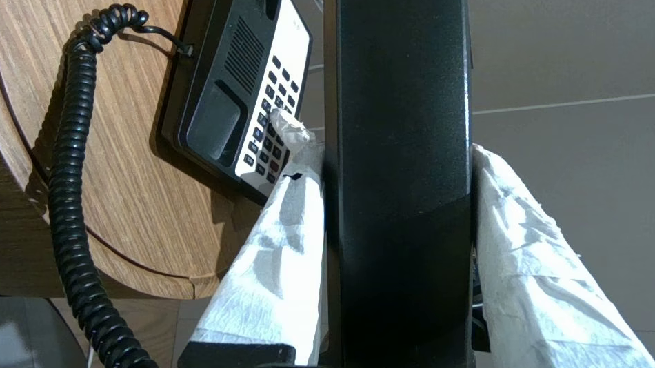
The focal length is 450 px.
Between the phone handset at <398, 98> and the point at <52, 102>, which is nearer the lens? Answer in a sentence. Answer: Between the phone handset at <398, 98> and the point at <52, 102>, the nearer to the camera turns out to be the phone handset at <398, 98>.
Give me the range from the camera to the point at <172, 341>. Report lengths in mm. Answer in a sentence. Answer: Seen from the camera, the point at <172, 341> lies at a depth of 1235 mm.
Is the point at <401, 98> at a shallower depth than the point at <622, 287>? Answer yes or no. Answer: Yes.
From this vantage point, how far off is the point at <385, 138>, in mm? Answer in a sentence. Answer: The z-distance from the camera to the point at <385, 138> is 96 mm.
